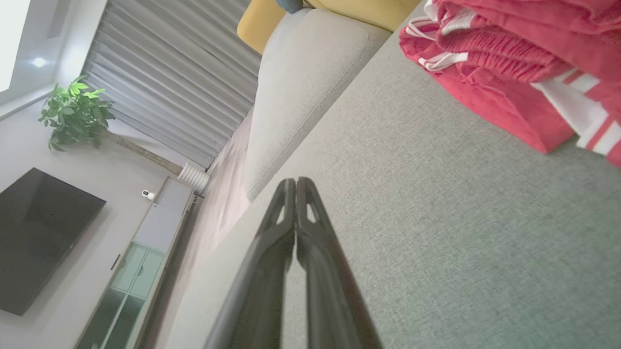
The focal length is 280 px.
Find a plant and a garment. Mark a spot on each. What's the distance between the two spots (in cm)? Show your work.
Plant: at (75, 113), depth ≈ 311.1 cm
Garment: at (545, 38), depth ≈ 13.0 cm
Difference in the image plane ≈ 260.3 cm
Depth difference = 311.1 - 13.0 = 298.1 cm
Distance = sqrt(difference in the image plane^2 + depth difference^2) = sqrt(260.3^2 + 298.1^2) = 395.8 cm
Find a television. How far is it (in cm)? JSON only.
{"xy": [10, 240], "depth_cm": 211.0}
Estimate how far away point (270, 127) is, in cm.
80.2
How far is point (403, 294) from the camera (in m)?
0.190
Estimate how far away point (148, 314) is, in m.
2.147
